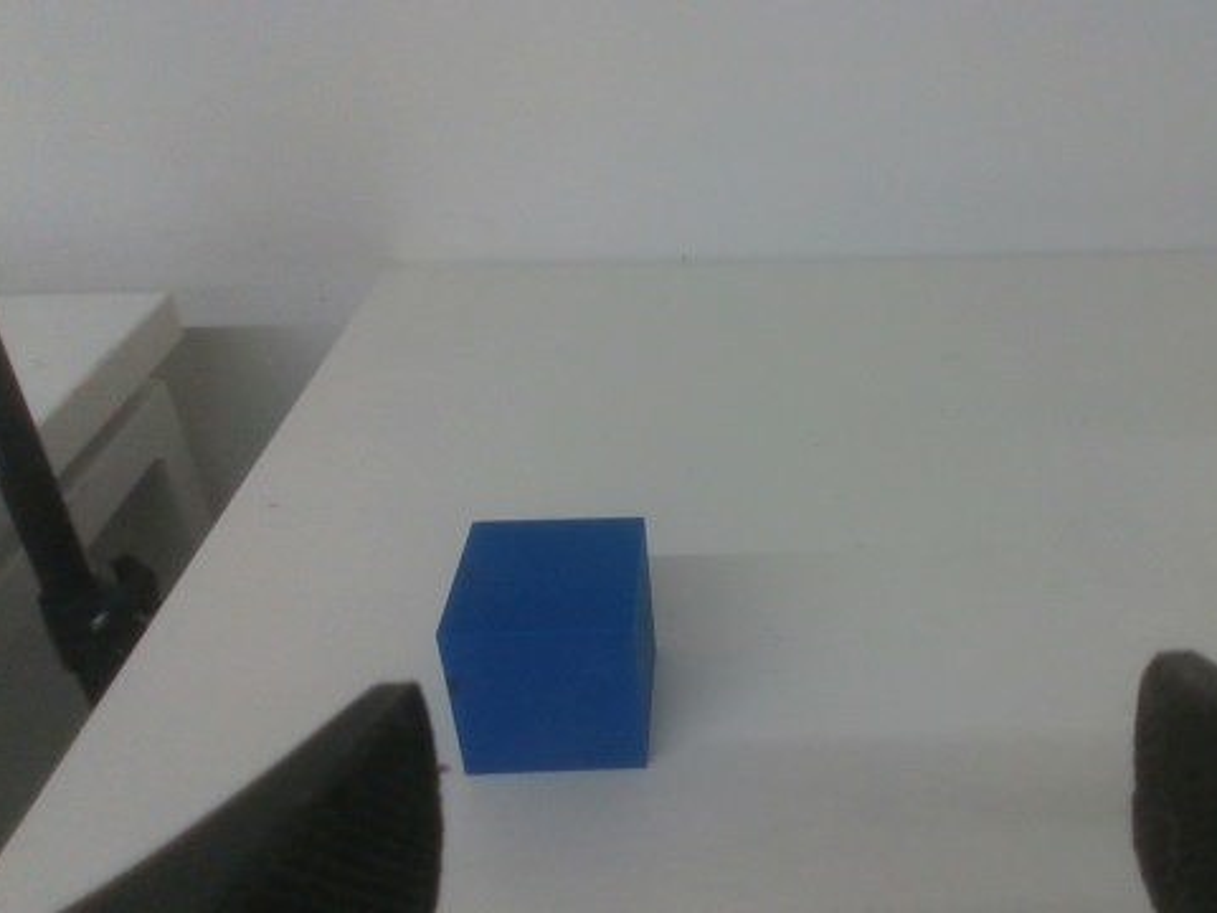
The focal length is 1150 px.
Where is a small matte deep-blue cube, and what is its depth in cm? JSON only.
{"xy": [548, 642], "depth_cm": 30.0}
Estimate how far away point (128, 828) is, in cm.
30.9
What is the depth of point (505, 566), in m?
0.32
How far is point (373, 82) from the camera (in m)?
0.59
